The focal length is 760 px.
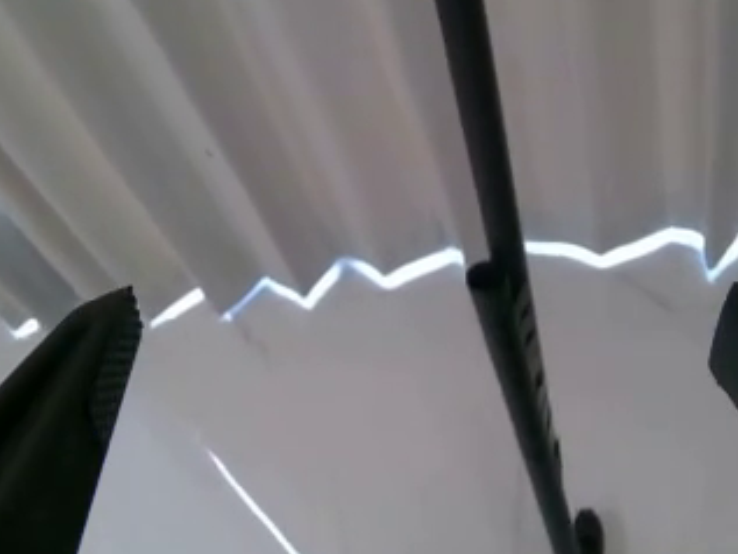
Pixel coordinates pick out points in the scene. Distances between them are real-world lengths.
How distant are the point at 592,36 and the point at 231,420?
84.7 centimetres

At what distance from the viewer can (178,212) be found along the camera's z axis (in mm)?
1363

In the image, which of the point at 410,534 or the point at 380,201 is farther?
the point at 380,201

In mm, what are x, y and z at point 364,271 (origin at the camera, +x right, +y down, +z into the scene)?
(-9, -9, 1447)

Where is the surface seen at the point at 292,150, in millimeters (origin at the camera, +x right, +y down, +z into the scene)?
(-127, -208, 1269)

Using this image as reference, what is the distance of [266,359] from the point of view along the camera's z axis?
1396mm

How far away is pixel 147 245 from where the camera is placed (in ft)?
4.716

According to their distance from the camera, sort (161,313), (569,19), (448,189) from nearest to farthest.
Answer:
(569,19), (448,189), (161,313)

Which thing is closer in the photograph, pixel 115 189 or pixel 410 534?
pixel 410 534

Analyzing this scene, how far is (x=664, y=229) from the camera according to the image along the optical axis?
4.275 ft

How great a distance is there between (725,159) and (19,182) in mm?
1174

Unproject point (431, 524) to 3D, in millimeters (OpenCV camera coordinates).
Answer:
(93, 368, 1101)

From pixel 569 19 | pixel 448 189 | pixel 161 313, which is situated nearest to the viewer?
pixel 569 19

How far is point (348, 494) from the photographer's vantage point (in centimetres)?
117.1

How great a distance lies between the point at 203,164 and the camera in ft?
4.215

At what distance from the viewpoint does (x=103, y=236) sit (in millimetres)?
1426

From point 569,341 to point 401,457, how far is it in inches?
13.57

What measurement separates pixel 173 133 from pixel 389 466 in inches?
25.23

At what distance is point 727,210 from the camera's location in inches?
48.39

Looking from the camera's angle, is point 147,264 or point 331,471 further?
point 147,264

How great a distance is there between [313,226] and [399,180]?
203mm

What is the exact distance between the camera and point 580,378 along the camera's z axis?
1214mm

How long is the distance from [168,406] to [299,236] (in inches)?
15.68
